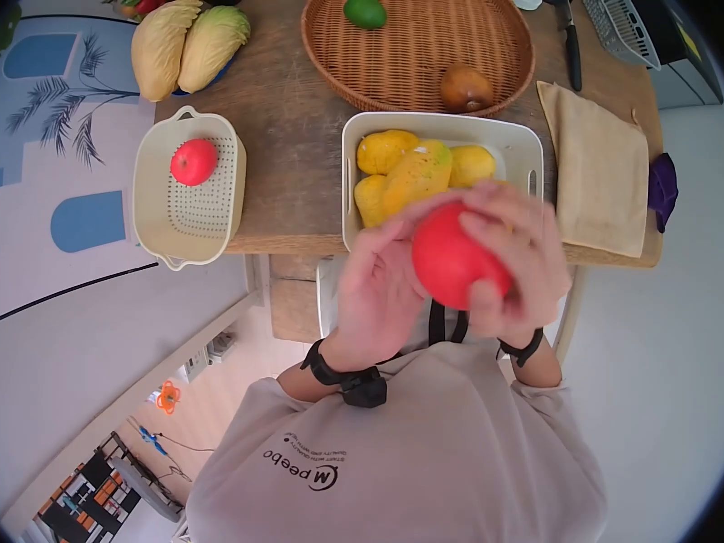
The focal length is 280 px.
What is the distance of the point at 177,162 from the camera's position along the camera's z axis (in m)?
0.341

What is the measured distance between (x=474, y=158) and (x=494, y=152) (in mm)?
87

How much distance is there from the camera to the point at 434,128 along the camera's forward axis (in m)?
0.333

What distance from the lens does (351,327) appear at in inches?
8.57

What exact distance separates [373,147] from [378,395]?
27.9cm

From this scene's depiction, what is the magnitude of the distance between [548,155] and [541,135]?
0.113 feet

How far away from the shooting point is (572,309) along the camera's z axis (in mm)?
1201

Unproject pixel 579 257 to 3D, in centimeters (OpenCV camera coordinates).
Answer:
(39.4, -2.7, 39.0)

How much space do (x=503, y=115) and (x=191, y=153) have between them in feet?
1.586

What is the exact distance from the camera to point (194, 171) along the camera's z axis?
1.163ft

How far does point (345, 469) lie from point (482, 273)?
20.7 cm

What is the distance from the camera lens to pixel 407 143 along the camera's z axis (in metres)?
0.312

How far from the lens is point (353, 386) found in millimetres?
277

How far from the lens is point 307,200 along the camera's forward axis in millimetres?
405

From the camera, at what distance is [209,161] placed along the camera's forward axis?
0.362 meters

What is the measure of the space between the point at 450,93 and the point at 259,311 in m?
1.279

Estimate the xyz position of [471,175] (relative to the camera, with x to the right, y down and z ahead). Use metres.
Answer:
(0.133, -0.116, 0.305)

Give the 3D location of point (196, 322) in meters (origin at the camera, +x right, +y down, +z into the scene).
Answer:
(-0.549, 0.169, 0.798)
